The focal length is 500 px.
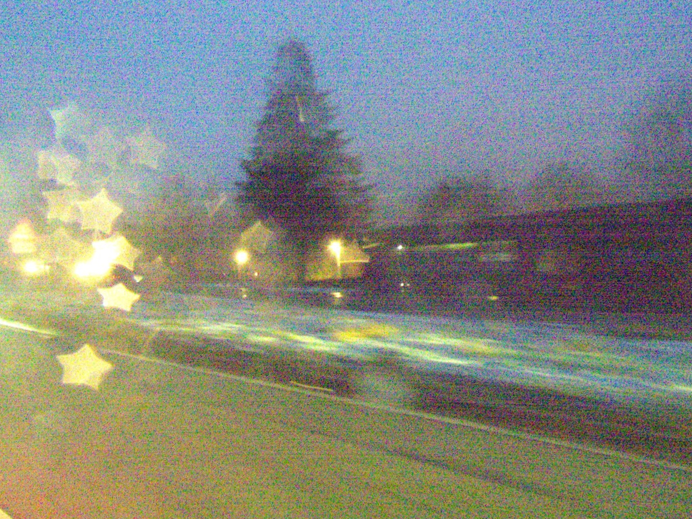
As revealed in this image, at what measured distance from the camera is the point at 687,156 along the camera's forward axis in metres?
29.9

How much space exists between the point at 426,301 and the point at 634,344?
46.2ft

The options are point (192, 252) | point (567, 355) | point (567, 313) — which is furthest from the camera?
point (192, 252)

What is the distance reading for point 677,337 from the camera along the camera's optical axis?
35.6 ft

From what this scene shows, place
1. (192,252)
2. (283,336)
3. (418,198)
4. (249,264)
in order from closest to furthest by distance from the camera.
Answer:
(283,336) < (249,264) < (192,252) < (418,198)

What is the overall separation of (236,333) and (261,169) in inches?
1224

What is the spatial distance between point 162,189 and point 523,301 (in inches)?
1715

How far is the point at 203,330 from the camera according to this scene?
1110 centimetres

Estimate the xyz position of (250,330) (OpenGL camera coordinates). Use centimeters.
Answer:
(-224, -161, -1147)

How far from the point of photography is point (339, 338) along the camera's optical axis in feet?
34.8

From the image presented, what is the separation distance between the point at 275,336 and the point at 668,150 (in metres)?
29.4

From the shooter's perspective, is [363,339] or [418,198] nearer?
[363,339]

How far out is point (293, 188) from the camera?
39373 millimetres

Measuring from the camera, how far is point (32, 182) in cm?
3500

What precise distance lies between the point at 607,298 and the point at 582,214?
14.6 ft

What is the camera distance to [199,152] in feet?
8.92

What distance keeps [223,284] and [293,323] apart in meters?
38.3

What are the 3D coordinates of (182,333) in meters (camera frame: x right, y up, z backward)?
(-3.16, -1.40, -9.45)

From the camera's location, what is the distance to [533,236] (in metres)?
27.3

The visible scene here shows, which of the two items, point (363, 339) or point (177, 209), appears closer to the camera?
point (363, 339)

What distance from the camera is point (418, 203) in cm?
7490

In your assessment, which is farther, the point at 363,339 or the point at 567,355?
the point at 363,339

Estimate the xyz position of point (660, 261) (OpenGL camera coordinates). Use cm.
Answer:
(1652, -10, -2819)
